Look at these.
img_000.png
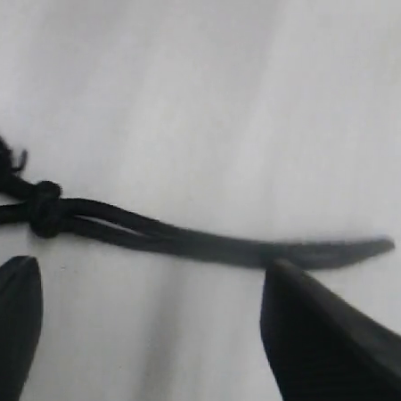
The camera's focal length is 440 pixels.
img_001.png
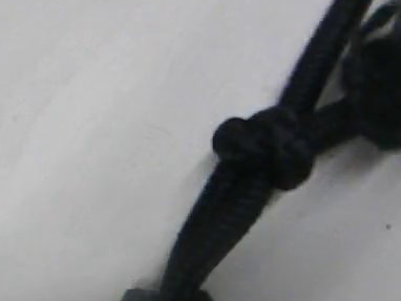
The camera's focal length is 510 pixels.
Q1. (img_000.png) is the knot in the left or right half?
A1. left

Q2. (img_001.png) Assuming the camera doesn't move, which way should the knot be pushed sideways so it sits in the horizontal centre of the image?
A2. left

